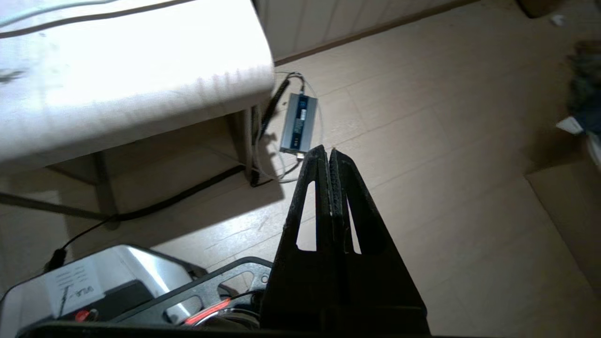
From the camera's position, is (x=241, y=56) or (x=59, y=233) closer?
(x=241, y=56)

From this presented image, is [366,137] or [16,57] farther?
[366,137]

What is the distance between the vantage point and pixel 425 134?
1.12m

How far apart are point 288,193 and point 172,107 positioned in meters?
0.71

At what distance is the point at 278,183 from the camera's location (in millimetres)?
1010

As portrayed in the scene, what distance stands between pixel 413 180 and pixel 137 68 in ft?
3.14

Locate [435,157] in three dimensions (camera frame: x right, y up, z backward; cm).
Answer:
(48.2, 4.5, -109.5)

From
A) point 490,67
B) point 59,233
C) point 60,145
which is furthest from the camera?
point 490,67

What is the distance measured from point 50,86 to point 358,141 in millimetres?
930

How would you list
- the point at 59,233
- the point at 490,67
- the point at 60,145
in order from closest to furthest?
the point at 60,145 → the point at 59,233 → the point at 490,67

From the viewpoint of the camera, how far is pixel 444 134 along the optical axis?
1123 mm

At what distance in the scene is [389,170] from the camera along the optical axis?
108.2 centimetres

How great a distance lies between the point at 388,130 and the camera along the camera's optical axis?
1.12 m

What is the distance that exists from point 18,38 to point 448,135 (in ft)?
3.83

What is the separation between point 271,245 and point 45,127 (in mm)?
729

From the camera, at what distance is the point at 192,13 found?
1.139ft

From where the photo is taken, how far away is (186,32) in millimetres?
337

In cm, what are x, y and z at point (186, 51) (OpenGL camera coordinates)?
(-12.7, 12.9, -32.9)

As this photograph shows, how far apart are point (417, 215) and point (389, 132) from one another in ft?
1.03

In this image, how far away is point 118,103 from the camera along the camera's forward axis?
304mm

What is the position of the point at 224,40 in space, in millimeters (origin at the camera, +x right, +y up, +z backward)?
(-87, 146, -338)

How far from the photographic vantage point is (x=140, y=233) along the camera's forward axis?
37.18 inches

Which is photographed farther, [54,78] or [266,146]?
[266,146]
